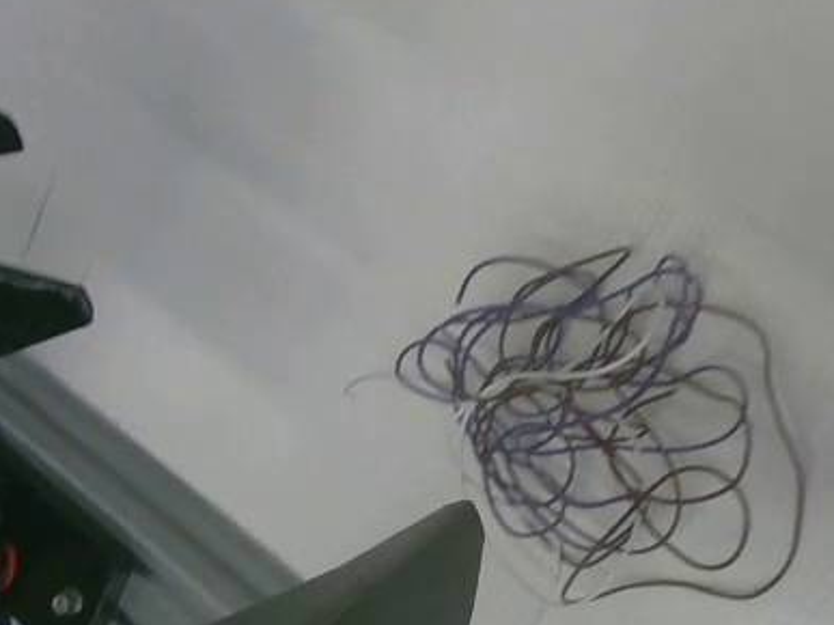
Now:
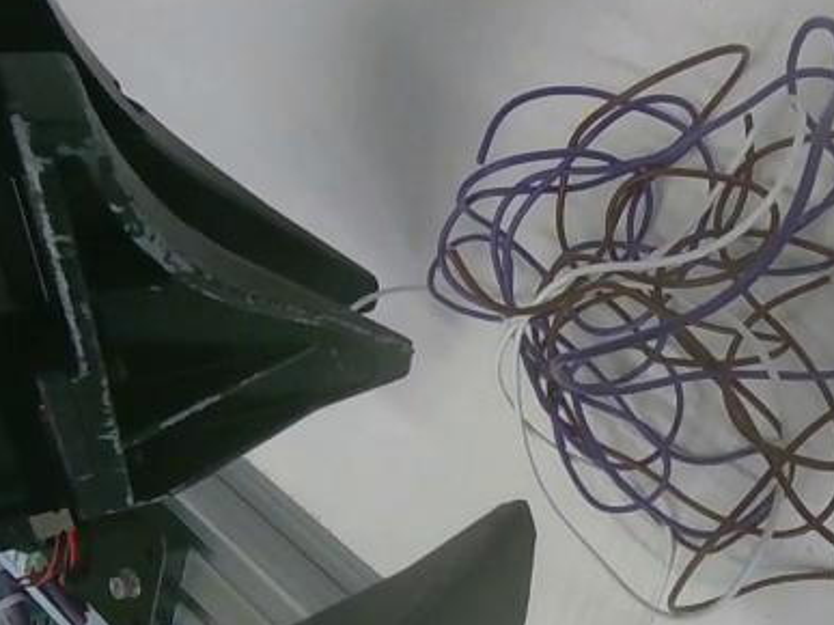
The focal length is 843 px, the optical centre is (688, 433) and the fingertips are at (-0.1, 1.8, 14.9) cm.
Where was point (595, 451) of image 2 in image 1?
[513, 495]
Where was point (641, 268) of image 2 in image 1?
[557, 377]
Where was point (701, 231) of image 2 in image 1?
[595, 356]
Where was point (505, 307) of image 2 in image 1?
[455, 394]
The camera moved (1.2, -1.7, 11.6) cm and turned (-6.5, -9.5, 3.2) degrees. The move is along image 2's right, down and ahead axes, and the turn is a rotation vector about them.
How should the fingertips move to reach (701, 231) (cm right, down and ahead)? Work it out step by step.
In image 1: (595, 356)
Lens distortion: small
With the camera's turn undone = (595, 356) rotated by (6.5, 9.5, -3.2) degrees = (728, 260)
Parallax in y = 260 - 231 = 29 px
Pixels from centre = 260 - 433 = -173 px
Depth = (focal length * move down - pixels from centre * move ahead) / parallax = (843 * (-1.7) - (-173) * 11.6) / 29 = (-1433.1 - (-2006.8)) / 29 = 573.7 / 29 = 19.8 cm
Right of the camera = (x - centre x) * depth / focal length = (701 - 688) * 19.8 / 843 = 0.3 cm
Down from the camera = (y - centre y) * depth / focal length = (231 - 433) * 19.8 / 843 = -4.7 cm
From the fingertips = (right, down, depth) - fingertips = (0.3, -4.7, 19.8) - (-0.1, 1.8, 14.9) = (0.4, -6.5, 4.9) cm
Would closing now pinch that exact spot? no
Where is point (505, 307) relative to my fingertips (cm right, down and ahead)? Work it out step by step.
In image 1: (455, 394)
Lens distortion: small
With the camera's turn undone = (455, 394) rotated by (6.5, 9.5, -3.2) degrees = (594, 309)
Parallax in x = 594 - 505 = 89 px
Pixels from centre = 594 - 688 = -94 px
Depth = (focal length * move right - pixels from centre * move ahead) / parallax = (843 * 1.2 - (-94) * 11.6) / 89 = (1011.6 - (-1090.4)) / 89 = 2102 / 89 = 23.6 cm
Right of the camera = (x - centre x) * depth / focal length = (505 - 688) * 23.6 / 843 = -5.1 cm
Down from the camera = (y - centre y) * depth / focal length = (307 - 433) * 23.6 / 843 = -3.5 cm
From the fingertips = (right, down, depth) - fingertips = (-5.1, -3.5, 23.6) - (-0.1, 1.8, 14.9) = (-5.0, -5.3, 8.7) cm
Would closing now pinch that exact spot? no
